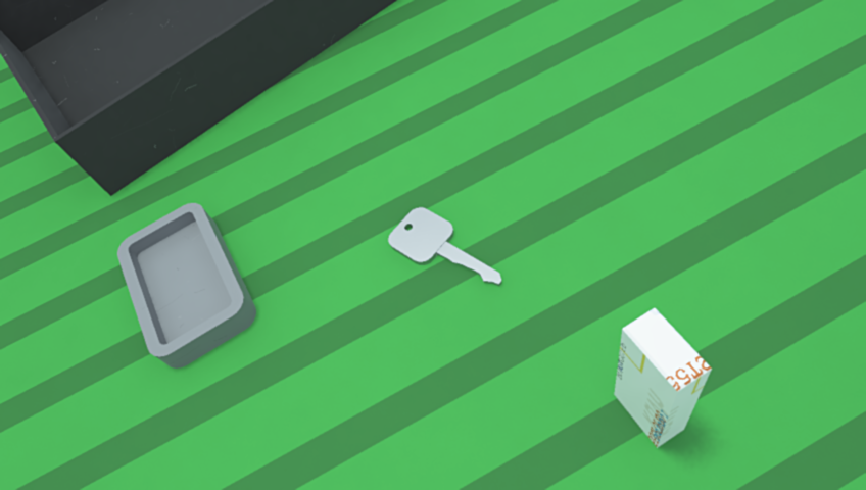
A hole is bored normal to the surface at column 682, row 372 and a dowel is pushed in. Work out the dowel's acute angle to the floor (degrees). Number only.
90

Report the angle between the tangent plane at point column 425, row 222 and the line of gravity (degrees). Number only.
90

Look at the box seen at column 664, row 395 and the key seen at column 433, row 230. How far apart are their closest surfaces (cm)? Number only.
7

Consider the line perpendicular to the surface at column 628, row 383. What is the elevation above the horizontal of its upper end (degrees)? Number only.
0

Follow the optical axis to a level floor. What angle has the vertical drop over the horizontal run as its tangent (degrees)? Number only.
55

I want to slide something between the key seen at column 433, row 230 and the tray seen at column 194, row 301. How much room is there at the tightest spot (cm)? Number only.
7

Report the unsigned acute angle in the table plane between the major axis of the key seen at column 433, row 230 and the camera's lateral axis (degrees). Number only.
40

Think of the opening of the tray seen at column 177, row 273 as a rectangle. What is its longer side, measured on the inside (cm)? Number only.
7

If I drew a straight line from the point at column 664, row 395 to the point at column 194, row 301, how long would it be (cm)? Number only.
21

